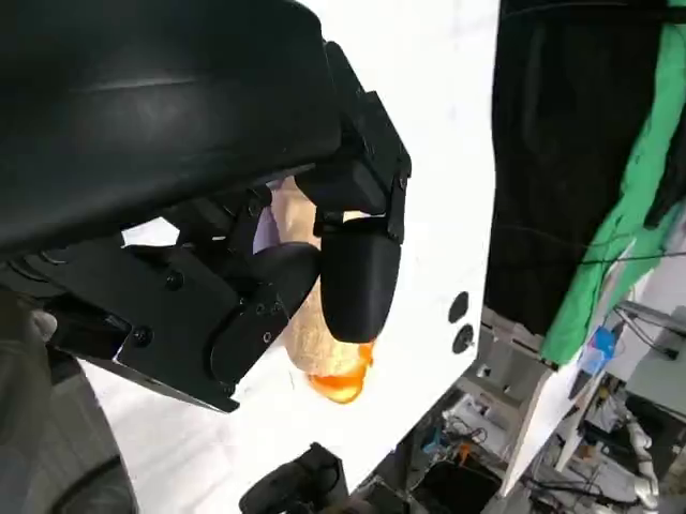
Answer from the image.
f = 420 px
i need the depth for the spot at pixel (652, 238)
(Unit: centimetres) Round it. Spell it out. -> one hundred ten centimetres
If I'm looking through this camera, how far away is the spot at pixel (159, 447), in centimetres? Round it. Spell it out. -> thirty-five centimetres
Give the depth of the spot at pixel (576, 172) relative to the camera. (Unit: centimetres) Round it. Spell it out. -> eighty-two centimetres
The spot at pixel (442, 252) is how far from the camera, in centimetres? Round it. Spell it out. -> fifty-eight centimetres
